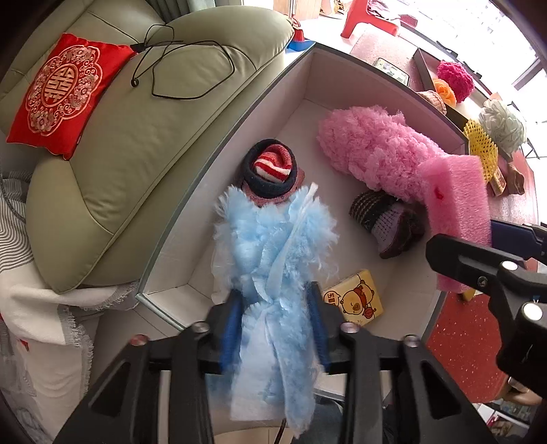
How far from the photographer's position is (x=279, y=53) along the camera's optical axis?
1.384ft

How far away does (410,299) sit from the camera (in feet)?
0.53

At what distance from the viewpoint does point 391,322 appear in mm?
169

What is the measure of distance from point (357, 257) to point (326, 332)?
0.509 ft

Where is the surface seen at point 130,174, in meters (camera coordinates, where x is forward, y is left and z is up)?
(0.346, 0.299, 0.122)

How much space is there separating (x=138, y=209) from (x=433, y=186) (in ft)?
1.66

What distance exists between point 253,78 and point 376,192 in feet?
1.54

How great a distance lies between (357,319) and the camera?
7.27 inches

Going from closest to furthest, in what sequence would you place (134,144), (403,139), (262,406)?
(262,406) < (403,139) < (134,144)

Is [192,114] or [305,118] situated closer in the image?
[305,118]

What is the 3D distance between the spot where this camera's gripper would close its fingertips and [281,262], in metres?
0.04

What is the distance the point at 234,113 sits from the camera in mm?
466

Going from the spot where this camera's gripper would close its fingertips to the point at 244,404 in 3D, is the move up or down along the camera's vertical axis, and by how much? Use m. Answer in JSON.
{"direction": "down", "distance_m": 0.037}

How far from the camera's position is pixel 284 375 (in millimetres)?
77

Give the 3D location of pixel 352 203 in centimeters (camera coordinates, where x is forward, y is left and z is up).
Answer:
(20.3, -7.8, 3.0)

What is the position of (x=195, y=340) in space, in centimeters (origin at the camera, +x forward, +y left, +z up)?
(6.8, 3.0, -4.1)

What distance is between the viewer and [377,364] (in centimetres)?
5.5

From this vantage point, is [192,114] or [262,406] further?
[192,114]

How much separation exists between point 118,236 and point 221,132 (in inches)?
13.79

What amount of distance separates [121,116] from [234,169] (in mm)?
419

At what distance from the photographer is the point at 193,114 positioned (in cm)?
37.3

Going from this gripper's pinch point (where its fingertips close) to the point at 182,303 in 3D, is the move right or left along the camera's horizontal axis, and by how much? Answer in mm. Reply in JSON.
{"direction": "left", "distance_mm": 72}

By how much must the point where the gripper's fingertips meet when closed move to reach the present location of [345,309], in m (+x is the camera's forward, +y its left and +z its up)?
(0.055, -0.067, -0.039)

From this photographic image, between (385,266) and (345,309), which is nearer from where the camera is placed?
(345,309)

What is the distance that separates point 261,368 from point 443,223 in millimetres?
106

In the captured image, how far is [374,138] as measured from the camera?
16.1 cm

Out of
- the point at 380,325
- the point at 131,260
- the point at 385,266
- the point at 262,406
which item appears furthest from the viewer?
the point at 131,260
